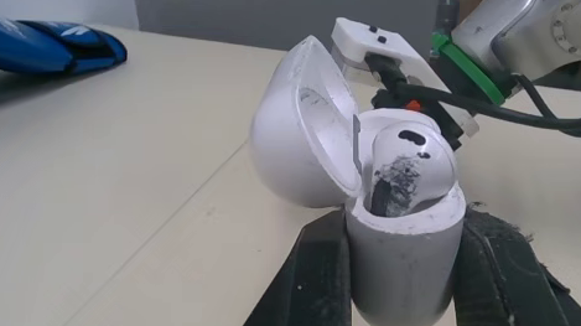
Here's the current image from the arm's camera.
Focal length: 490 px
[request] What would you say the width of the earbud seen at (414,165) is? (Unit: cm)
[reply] It measures about 1.4 centimetres.
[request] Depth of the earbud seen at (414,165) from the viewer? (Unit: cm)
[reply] Its depth is about 8.0 centimetres.
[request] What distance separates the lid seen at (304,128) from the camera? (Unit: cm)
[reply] 8.9 centimetres or so.
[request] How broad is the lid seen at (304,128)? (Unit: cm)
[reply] Around 2.0 centimetres, I'd say.
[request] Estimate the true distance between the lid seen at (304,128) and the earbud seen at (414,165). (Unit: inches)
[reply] Around 0.9 inches.
